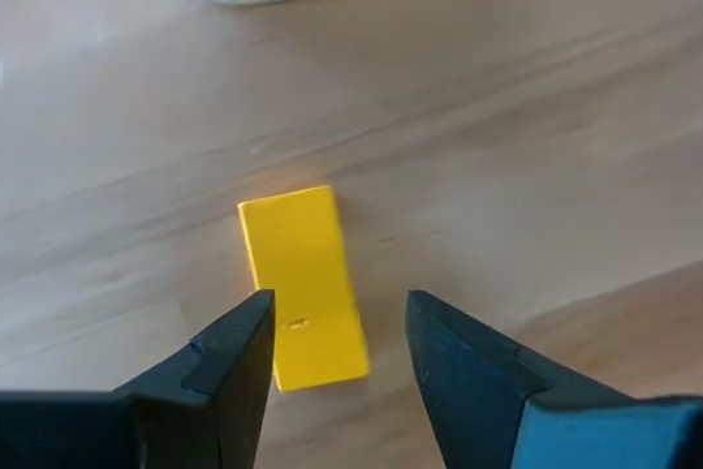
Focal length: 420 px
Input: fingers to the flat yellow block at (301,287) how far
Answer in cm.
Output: 2.4
